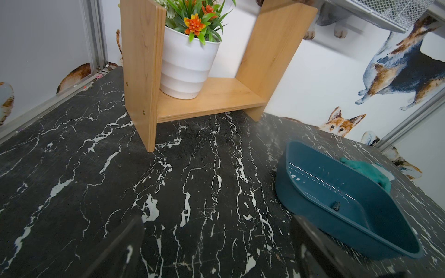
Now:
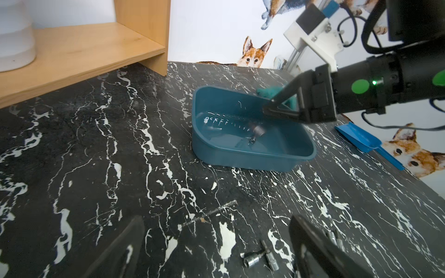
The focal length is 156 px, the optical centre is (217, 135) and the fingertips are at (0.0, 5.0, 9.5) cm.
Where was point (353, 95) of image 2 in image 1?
out of view
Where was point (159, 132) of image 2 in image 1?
[249, 164]
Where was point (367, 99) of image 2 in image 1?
out of view
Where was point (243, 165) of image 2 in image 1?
[323, 225]
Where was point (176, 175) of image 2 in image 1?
[259, 206]
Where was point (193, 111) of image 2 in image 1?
[286, 158]
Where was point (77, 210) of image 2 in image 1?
[194, 197]
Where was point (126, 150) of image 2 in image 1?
[226, 169]
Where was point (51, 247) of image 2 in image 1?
[179, 214]
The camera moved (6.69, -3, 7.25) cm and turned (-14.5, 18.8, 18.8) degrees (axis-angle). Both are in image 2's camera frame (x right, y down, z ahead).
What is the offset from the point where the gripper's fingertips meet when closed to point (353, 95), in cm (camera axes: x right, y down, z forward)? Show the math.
Match in image 1: out of view, so can't triangulate
Depth by eye ~ 20.0 cm
Right of the camera ~ 17.5 cm
Down from the camera ~ -4.8 cm
Offset = (right, down, depth) - fingertips = (17.5, -4.8, 20.0) - (0.0, 5.0, 9.5) = (17.5, -9.8, 10.5) cm
Between the fingers? no
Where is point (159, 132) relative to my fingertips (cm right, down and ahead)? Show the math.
Match in image 1: (249, 164)
Lens distortion: small
Corrected for the turn = (249, 164) rotated by (14.5, -18.8, -18.8) degrees = (199, 121)
Shift in x = 199 - 159 = 40 px
Pixels from centre = 199 - 217 = -18 px
Depth = (focal length * move right - pixels from centre * move ahead) / shift = (156 * 6.69 - (-18) * 7.25) / 40 = (1043.64 - (-130.5)) / 40 = 1174.14 / 40 = 29.4 cm
Right of the camera = (x - centre x) * depth / focal length = (159 - 217) * 29.4 / 156 = -10.9 cm
Down from the camera = (y - centre y) * depth / focal length = (132 - 135) * 29.4 / 156 = -0.6 cm
Offset = (right, down, depth) - fingertips = (-10.9, -0.6, 29.4) - (0.0, 5.0, 9.5) = (-10.9, -5.6, 19.9) cm
Between the fingers? no
